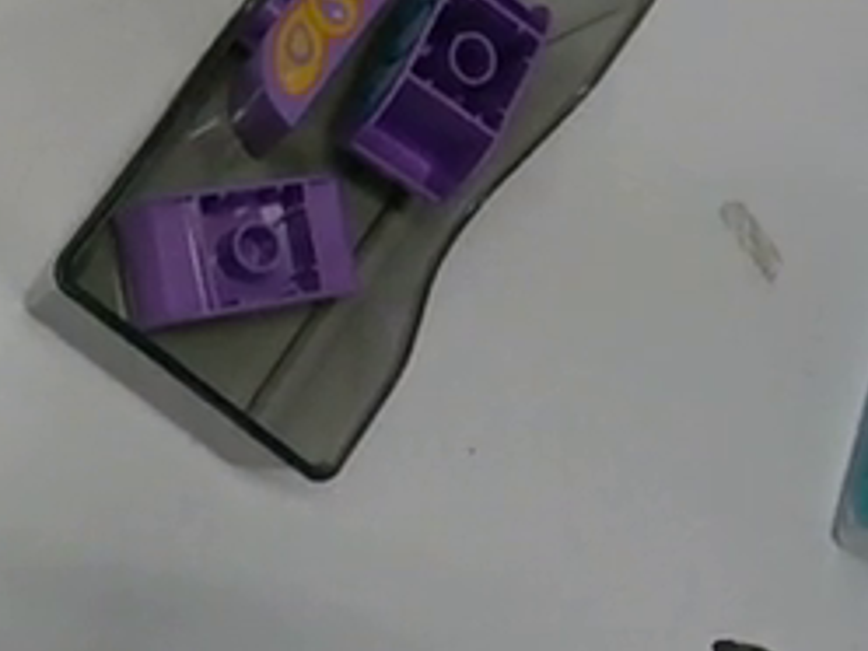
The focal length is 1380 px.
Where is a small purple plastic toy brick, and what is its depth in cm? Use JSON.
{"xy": [208, 253], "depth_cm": 35.2}
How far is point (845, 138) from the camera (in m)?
0.456
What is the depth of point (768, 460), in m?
0.449
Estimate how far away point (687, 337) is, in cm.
43.5
